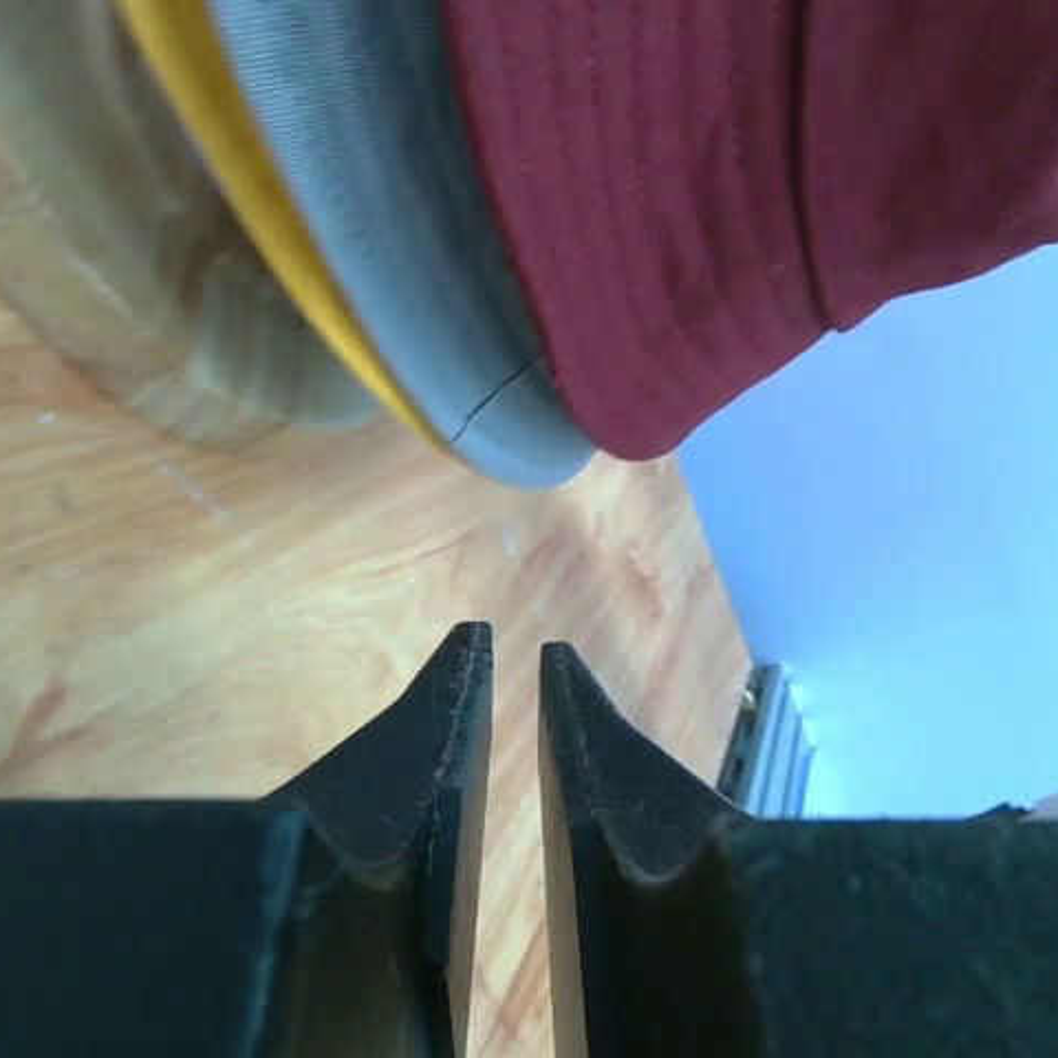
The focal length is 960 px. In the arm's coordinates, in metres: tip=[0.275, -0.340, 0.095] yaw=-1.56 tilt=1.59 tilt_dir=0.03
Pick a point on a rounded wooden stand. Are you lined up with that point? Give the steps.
Rounded wooden stand: pixel (98, 265)
Spot straight below the gripper: (134, 783)
Offset right in the image ≈ -0.061 m
Offset up in the image ≈ 0.078 m
Image right, in the arm's axes = (cos(yaw), sin(yaw)) = (cos(-1.56), sin(-1.56)) = (0.011, -1.000)
Image up, in the arm's axes = (-sin(yaw), cos(yaw)) = (1.000, 0.011)
Move = offset right · image right + offset up · image up = -0.061 · (0.011, -1.000) + 0.078 · (1.000, 0.011) = (0.077, 0.062) m
Target = tip + move = (0.275, -0.340) + (0.077, 0.062) = (0.352, -0.278) m
Distance to move = √(0.077² + 0.062²) = 0.099 m
Lined up (within 0.02 m)? 0.099 ≥ 0.02, so no
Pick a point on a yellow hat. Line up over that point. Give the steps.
Yellow hat: pixel (228, 155)
Spot straight below the gripper: (134, 783)
Offset right in the image ≈ -0.071 m (measured parallel to the ground, though from here the point appears right of the landing spot)
Offset up in the image ≈ 0.048 m
Image right, in the arm's axes = (cos(yaw), sin(yaw)) = (cos(-1.56), sin(-1.56)) = (0.011, -1.000)
Image up, in the arm's axes = (-sin(yaw), cos(yaw)) = (1.000, 0.011)
Move = offset right · image right + offset up · image up = -0.071 · (0.011, -1.000) + 0.048 · (1.000, 0.011) = (0.047, 0.072) m
Target = tip + move = (0.275, -0.340) + (0.047, 0.072) = (0.322, -0.268) m
Distance to move = √(0.047² + 0.072²) = 0.086 m
Lined up already (within 0.02 m)? 0.086 ≥ 0.02, so no
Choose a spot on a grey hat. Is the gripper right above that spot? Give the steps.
Grey hat: pixel (382, 219)
Spot straight below the gripper: (134, 783)
Offset right in the image ≈ -0.052 m (measured parallel to the ground, though from here the point appears right of the landing spot)
Offset up in the image ≈ 0.047 m
Image right, in the arm's axes = (cos(yaw), sin(yaw)) = (cos(-1.56), sin(-1.56)) = (0.011, -1.000)
Image up, in the arm's axes = (-sin(yaw), cos(yaw)) = (1.000, 0.011)
Move = offset right · image right + offset up · image up = -0.052 · (0.011, -1.000) + 0.047 · (1.000, 0.011) = (0.046, 0.053) m
Target = tip + move = (0.275, -0.340) + (0.046, 0.053) = (0.321, -0.287) m
Distance to move = √(0.046² + 0.053²) = 0.070 m
Lined up (within 0.02 m)? 0.070 ≥ 0.02, so no
